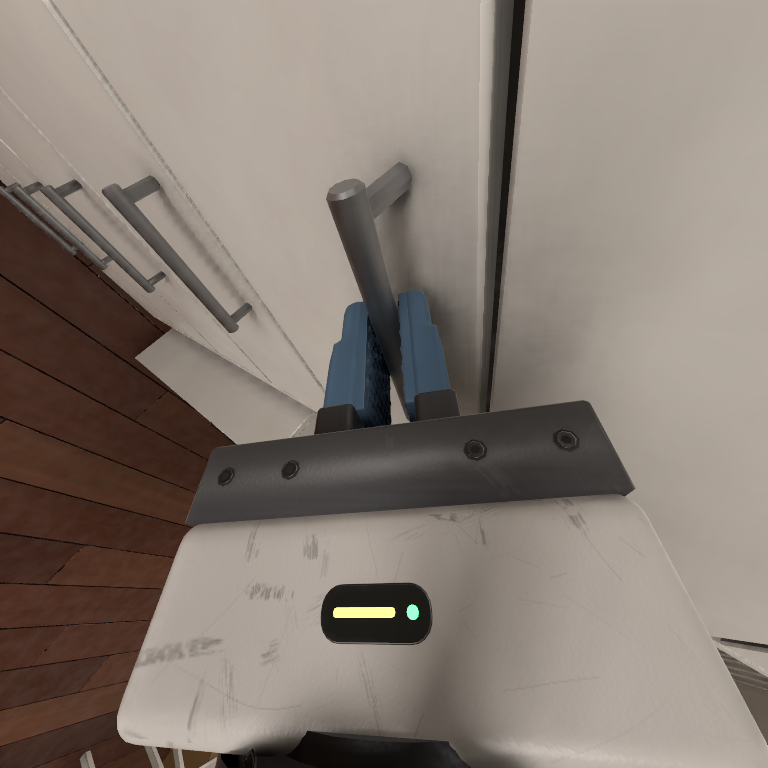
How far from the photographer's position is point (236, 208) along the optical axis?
16.1 cm

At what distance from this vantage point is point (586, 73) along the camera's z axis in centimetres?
5.5

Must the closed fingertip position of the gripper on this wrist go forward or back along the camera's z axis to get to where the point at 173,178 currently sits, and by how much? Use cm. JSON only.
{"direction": "forward", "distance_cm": 5.0}

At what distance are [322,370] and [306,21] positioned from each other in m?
0.238

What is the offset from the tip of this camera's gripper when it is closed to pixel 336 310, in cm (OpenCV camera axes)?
(-3.4, -2.3, 5.4)

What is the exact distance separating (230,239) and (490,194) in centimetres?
17.8

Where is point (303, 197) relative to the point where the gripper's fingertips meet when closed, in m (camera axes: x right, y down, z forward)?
(-0.039, -0.057, -0.005)

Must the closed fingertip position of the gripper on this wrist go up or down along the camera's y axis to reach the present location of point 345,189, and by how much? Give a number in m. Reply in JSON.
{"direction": "up", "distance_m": 0.026}

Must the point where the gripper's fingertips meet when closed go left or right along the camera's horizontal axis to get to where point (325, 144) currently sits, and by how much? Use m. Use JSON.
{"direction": "left", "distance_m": 0.024}

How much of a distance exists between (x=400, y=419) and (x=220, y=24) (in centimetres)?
24.1

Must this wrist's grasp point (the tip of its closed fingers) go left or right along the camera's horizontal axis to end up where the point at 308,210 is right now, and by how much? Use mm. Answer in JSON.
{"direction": "left", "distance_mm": 38}

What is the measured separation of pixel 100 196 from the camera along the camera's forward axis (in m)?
0.290

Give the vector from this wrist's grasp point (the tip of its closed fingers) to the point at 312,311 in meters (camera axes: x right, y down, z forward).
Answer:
(-0.055, -0.027, 0.075)

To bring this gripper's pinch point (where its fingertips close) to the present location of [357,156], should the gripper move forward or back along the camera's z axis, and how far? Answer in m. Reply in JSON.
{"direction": "back", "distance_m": 0.034}

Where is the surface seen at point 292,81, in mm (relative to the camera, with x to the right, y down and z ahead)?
(-28, -94, 89)

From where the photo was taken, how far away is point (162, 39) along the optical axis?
10.5 centimetres

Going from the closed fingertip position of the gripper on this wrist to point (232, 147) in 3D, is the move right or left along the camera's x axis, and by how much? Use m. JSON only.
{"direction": "left", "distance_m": 0.071}

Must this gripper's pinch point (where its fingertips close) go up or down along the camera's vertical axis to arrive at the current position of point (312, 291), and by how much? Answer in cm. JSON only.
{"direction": "up", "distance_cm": 3.5}

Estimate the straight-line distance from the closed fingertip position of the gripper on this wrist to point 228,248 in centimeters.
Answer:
15.6

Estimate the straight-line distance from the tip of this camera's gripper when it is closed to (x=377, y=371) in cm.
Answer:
3.0
